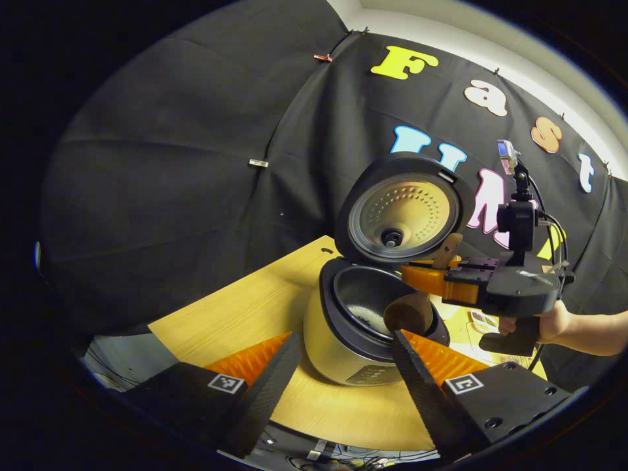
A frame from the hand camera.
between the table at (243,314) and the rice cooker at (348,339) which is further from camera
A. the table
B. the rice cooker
A. the table
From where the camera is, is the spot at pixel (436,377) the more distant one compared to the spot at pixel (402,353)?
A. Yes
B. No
B. No
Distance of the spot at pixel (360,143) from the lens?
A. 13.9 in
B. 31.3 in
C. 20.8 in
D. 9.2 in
B. 31.3 in
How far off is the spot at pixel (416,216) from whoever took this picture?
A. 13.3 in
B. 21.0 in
A. 13.3 in
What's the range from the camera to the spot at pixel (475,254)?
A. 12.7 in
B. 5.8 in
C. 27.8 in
C. 27.8 in
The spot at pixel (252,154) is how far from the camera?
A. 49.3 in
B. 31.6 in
B. 31.6 in
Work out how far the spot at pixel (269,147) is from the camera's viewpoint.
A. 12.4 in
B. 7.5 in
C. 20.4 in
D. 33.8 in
D. 33.8 in
